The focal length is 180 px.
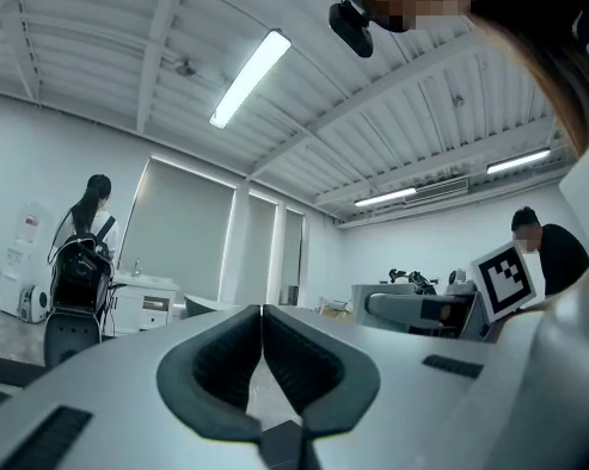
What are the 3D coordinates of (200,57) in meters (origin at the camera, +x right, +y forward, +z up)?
(-1.031, 1.360, 2.112)

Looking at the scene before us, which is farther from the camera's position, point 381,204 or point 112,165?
point 381,204

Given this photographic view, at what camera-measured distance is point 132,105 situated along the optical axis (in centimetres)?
175.2

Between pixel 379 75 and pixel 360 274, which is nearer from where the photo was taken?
pixel 379 75

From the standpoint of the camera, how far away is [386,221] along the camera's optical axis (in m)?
5.286

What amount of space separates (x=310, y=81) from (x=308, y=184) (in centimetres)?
279.3

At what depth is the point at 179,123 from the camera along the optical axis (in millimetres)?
2357

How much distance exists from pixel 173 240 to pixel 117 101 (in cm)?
271.0

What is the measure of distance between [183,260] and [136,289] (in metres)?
1.267

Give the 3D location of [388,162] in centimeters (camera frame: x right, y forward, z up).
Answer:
(202.5, 350.1, 147.0)

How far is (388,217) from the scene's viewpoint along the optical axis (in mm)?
5028

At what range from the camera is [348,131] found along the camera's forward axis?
272.8 cm

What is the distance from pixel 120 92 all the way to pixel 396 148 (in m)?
4.848

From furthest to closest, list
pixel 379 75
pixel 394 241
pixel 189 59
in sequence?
1. pixel 394 241
2. pixel 379 75
3. pixel 189 59

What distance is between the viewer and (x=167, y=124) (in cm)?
233.8

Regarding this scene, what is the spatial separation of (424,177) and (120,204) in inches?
251.47

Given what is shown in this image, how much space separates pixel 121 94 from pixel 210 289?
3921mm

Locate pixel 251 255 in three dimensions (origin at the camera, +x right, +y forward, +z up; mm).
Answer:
(-982, 4073, -495)

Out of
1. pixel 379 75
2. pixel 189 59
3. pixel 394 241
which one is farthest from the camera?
pixel 394 241

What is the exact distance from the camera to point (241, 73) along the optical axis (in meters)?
1.305

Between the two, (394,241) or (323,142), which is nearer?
(323,142)

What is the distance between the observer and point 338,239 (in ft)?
20.190

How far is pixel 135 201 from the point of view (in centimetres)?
243.5
